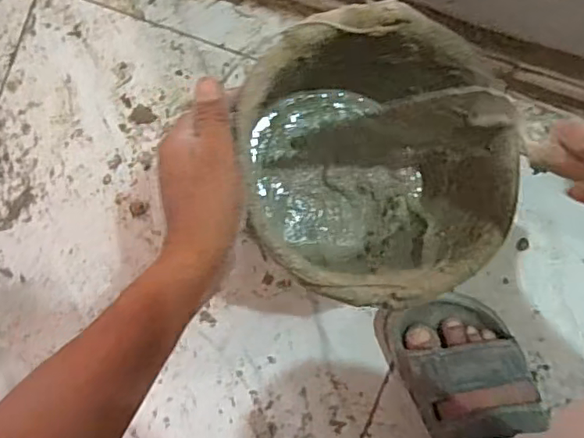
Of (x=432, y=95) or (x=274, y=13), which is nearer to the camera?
(x=432, y=95)

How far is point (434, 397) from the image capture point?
1.830ft

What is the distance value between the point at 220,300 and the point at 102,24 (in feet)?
1.069

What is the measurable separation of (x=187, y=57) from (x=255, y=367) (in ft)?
1.107

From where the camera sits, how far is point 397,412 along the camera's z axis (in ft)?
1.975

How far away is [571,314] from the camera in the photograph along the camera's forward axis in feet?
2.003

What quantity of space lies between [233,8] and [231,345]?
14.07 inches

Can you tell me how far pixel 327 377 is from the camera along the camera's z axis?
0.600 metres

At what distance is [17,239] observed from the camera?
0.581 meters

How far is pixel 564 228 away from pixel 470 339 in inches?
5.80

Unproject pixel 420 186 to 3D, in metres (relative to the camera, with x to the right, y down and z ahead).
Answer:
(0.115, -0.030, 0.549)

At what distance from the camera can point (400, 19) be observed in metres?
0.433

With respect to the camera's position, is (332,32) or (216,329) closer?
(332,32)

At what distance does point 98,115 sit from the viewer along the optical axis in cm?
58.8

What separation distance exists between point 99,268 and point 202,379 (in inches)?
6.46

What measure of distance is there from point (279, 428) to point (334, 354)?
3.82 inches

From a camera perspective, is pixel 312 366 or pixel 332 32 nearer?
pixel 332 32

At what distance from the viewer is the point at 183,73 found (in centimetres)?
59.2

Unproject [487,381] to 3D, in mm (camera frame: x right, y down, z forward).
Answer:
(176, 150, 557)

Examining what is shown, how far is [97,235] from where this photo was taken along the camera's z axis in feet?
1.930

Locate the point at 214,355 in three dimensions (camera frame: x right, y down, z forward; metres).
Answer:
(-0.084, 0.145, 0.592)
